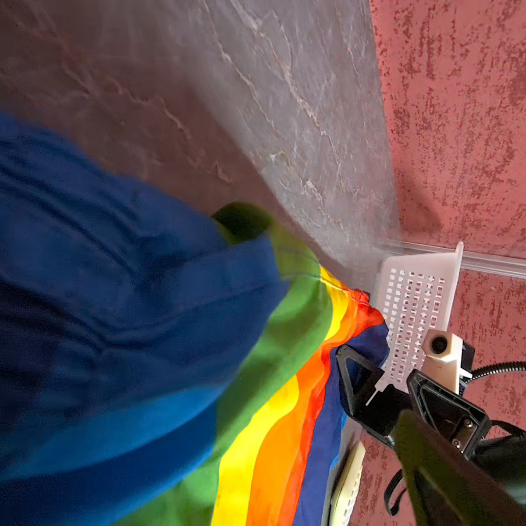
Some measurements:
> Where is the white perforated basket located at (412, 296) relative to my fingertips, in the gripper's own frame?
Right: 25.7 cm / down: 16.4 cm / forward: 32.2 cm.
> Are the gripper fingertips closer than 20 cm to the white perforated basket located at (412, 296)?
No.
